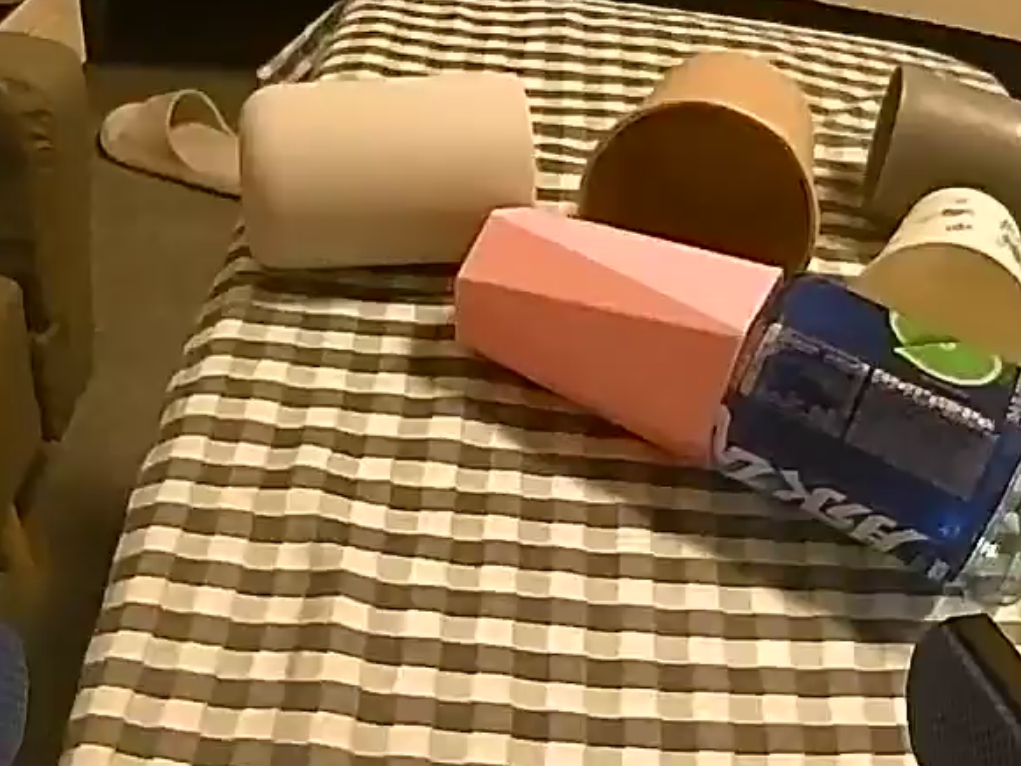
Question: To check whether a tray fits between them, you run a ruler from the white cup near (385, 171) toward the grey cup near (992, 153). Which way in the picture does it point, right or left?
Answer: right

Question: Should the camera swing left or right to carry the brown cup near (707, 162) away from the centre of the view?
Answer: left

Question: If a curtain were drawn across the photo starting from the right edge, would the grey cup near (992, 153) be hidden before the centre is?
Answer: yes

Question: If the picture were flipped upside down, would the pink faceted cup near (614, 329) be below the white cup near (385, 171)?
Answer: no

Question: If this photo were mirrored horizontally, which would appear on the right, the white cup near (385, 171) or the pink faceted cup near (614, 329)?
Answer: the white cup

